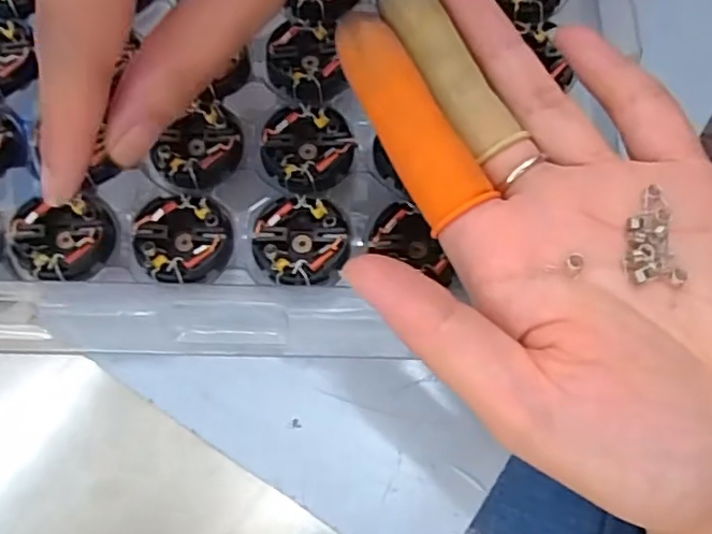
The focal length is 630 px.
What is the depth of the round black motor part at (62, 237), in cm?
20.9
